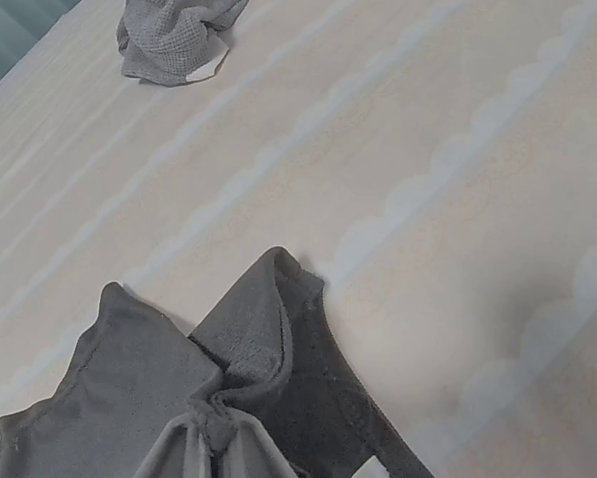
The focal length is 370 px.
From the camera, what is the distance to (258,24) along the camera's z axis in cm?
29.1

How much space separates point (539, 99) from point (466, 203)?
0.219 ft

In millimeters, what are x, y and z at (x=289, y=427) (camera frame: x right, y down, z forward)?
(-1, 68, 128)

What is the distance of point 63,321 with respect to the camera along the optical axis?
21.0cm

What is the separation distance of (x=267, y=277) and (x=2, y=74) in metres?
1.539

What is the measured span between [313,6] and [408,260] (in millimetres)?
226

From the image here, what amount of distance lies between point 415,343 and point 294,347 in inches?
1.76

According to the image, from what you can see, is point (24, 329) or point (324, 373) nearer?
point (324, 373)

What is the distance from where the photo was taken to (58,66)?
0.529 metres

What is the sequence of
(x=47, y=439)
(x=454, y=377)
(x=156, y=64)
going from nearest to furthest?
1. (x=454, y=377)
2. (x=47, y=439)
3. (x=156, y=64)

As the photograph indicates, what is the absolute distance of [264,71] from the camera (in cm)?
25.2

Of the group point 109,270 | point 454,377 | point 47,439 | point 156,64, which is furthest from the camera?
point 156,64

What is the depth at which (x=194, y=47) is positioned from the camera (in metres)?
0.261

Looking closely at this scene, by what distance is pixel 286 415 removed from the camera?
0.428 feet

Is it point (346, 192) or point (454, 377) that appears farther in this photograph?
point (346, 192)

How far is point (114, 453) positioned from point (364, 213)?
16.1 centimetres

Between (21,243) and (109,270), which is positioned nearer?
(109,270)

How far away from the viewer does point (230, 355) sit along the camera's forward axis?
0.472ft

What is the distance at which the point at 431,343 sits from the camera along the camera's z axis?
0.136 metres

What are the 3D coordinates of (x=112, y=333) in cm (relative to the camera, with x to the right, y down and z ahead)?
(-9.6, 5.1, 17.8)

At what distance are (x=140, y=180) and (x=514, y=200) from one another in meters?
0.226

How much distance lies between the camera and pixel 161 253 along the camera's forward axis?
0.205 metres

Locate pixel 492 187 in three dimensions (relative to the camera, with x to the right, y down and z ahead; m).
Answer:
(0.082, -0.021, 0.153)
